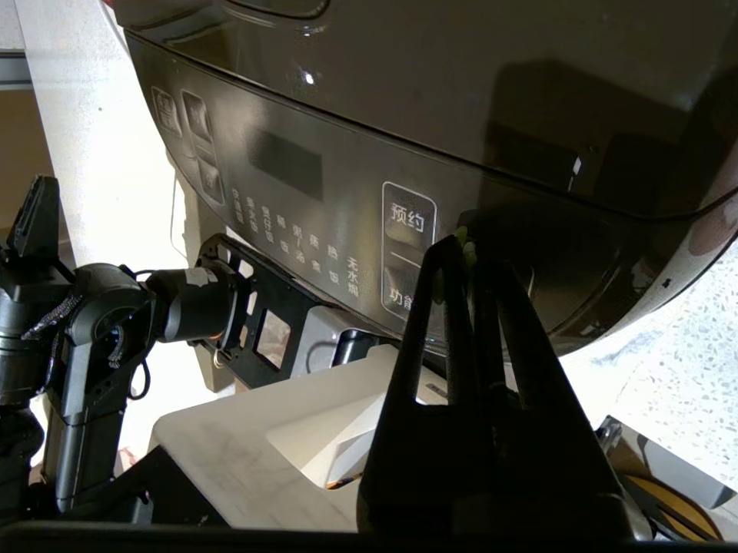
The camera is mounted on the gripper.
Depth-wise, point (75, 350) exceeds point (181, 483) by 220 millimeters.
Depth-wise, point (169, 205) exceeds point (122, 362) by 176 millimeters.
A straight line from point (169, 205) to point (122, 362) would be 253 millimeters long.
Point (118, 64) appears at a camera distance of 667 millimeters.
